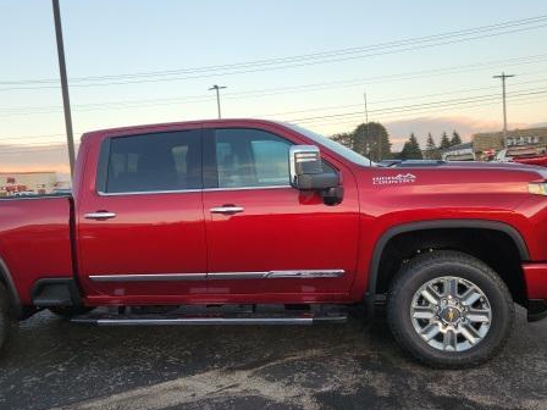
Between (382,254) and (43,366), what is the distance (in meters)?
2.91

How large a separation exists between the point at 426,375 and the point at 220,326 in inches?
83.5

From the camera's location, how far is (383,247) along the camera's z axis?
399 centimetres

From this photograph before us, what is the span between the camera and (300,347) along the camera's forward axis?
179 inches

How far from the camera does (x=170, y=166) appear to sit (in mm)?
4312

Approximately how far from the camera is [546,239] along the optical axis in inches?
153

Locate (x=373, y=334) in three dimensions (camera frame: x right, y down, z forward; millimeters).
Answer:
(868, 1139, 4787)

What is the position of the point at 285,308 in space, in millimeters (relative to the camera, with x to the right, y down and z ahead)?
(94, 860, 4513)

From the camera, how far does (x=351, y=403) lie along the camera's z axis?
350 cm

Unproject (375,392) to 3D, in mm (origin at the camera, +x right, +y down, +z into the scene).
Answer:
(676, 1249, 3643)

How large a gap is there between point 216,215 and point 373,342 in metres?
1.74

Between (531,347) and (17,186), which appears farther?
(17,186)

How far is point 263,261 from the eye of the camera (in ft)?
13.3

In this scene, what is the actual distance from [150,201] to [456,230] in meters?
2.33

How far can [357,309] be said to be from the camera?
14.4 feet

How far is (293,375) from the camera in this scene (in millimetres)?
3967

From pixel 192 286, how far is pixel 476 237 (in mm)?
2212

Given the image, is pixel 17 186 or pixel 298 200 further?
pixel 17 186

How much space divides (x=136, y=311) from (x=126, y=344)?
17.3 inches

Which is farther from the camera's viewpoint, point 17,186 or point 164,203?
point 17,186

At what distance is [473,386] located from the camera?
3689mm
